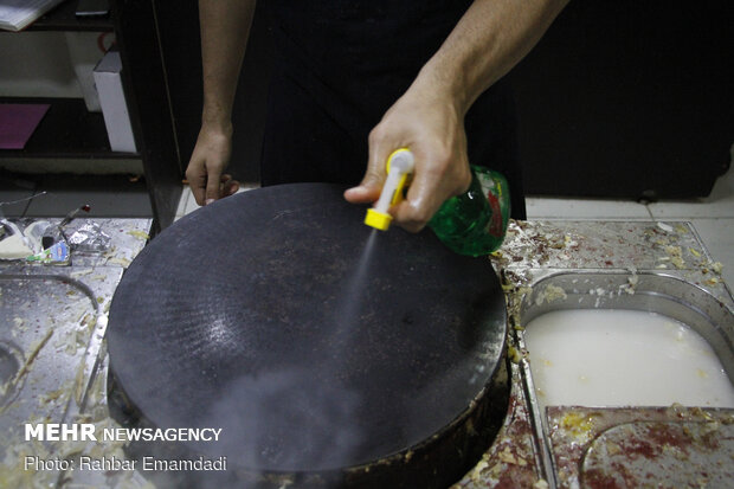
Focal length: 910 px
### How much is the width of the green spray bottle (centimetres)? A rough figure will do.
10

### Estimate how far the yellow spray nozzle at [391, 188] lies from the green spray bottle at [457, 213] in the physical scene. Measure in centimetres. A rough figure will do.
20

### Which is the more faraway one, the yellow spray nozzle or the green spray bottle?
green spray bottle

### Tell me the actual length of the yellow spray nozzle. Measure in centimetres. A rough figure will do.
9

